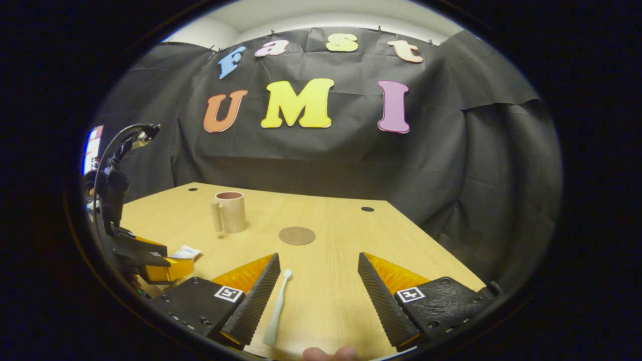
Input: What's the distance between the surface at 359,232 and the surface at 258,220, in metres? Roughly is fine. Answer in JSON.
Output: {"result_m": 0.30}
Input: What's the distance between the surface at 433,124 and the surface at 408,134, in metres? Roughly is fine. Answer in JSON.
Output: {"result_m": 0.17}
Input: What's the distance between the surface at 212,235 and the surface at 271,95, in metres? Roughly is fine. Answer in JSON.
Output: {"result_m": 0.79}
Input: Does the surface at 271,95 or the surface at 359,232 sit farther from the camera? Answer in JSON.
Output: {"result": "surface at 271,95"}
